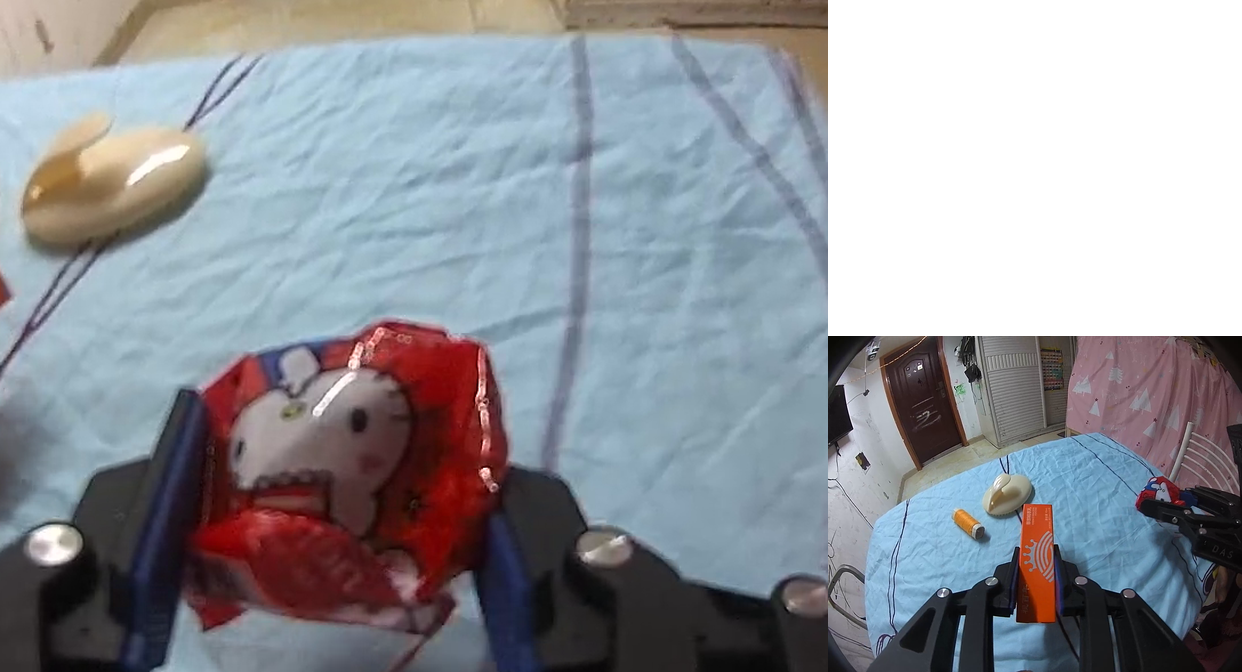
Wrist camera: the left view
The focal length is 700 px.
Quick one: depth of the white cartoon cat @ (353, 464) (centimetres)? Roughly 9.9 centimetres
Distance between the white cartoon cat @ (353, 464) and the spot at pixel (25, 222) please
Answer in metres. Roughly 0.205 metres
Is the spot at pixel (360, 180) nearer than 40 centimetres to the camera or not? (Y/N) Y
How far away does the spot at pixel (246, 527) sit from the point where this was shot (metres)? Roughly 0.091 metres
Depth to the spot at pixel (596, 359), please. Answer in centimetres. Roughly 18.3 centimetres
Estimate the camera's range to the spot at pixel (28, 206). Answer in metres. Roughly 0.238 metres
